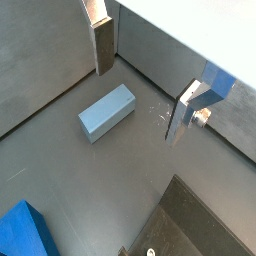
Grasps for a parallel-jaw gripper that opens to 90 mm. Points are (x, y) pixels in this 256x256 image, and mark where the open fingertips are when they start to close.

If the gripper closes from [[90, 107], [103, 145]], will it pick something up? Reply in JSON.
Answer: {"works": true}

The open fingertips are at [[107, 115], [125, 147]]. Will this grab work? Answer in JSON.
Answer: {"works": false, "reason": "finger_hits_object"}

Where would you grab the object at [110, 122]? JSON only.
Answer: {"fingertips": [[99, 98], [119, 136]]}

